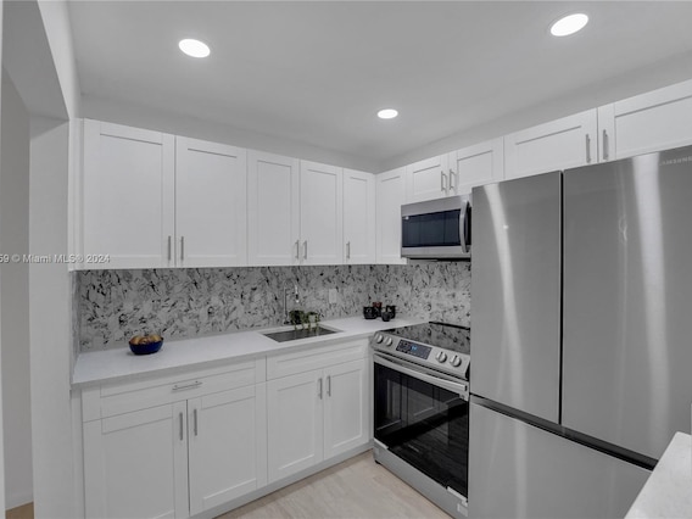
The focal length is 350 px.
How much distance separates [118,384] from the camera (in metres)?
1.74

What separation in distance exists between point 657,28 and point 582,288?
48.3 inches

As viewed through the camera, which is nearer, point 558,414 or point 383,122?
point 558,414

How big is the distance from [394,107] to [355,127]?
433mm

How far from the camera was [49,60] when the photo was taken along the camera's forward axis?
1078 millimetres

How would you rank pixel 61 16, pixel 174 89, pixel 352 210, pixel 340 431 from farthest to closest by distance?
pixel 352 210 → pixel 340 431 → pixel 174 89 → pixel 61 16

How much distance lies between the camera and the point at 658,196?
49.9 inches

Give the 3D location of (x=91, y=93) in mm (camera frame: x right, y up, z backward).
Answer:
(-1564, 1024, -2162)

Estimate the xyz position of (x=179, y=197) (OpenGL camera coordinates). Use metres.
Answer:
(-1.02, 0.38, -2.16)

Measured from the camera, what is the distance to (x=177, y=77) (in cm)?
198

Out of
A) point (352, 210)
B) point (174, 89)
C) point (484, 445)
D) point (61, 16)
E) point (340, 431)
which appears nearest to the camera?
point (61, 16)

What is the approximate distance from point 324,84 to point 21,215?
2036 mm

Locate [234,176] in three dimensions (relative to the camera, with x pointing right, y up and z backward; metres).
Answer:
(-0.75, 0.56, -2.37)

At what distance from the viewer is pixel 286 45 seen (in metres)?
1.68

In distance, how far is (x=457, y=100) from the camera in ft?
7.42

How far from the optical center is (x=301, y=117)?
2.54 meters

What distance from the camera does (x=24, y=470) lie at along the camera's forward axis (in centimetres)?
215

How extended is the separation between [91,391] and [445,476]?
195 cm

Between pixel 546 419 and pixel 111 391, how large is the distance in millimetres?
2027

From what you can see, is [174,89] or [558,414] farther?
[174,89]

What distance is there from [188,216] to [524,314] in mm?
1955

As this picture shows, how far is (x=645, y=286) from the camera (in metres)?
1.29
